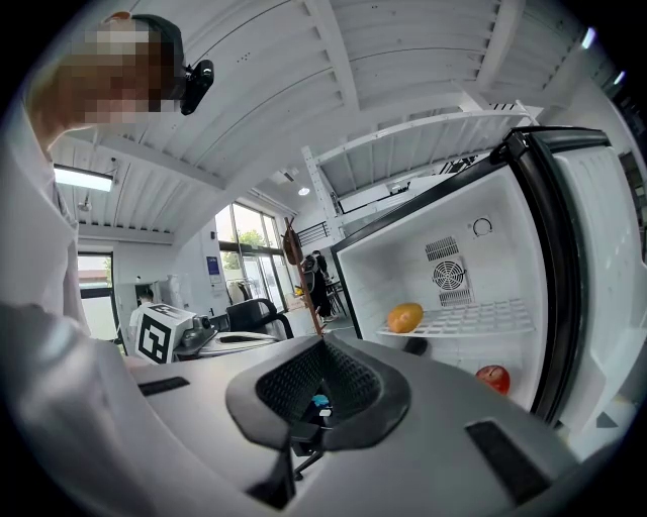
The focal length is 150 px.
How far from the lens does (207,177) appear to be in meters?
1.520

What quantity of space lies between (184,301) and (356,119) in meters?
3.844

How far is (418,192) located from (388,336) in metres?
0.665

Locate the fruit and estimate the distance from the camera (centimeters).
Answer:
[404,318], 30.6 centimeters

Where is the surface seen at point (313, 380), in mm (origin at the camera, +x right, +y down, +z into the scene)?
(-7, 81, 87)

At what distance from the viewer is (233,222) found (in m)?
4.266

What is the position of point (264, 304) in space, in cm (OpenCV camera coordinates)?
(-40.0, 30.3, 95.9)

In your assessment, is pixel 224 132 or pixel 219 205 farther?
pixel 219 205

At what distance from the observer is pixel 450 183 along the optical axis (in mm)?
167

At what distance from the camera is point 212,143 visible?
1.210 metres

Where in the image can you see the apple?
(494, 379)

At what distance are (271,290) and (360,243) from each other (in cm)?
536.6

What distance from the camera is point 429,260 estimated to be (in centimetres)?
39.0

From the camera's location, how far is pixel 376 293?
0.424m

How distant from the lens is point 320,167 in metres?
0.880

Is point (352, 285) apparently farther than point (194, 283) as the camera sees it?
No

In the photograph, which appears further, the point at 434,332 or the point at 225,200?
the point at 225,200

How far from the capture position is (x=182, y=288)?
2.254 meters

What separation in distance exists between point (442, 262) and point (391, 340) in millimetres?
274
